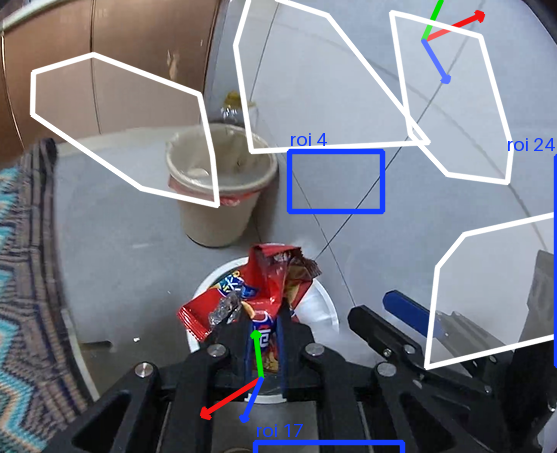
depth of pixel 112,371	381 mm
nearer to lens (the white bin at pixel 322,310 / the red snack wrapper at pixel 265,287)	The red snack wrapper
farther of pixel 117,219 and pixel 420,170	Pixel 117,219
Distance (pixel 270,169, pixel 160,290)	425 mm
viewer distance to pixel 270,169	547 mm
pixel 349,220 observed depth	362 mm
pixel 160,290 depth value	555 mm
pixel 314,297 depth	401 mm
